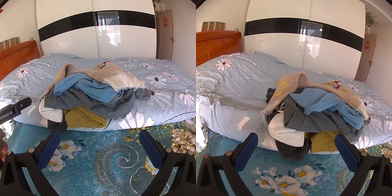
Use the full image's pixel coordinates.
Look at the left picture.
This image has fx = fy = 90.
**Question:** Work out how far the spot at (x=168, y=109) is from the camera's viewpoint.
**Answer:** 303 millimetres.

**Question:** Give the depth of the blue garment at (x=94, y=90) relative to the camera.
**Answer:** 279 millimetres.

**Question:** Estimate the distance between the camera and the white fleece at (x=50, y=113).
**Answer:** 329 millimetres.

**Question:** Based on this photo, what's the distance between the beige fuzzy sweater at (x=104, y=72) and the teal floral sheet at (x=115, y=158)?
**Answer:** 305 millimetres.

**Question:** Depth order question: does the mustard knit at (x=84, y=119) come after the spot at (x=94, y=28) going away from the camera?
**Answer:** No.

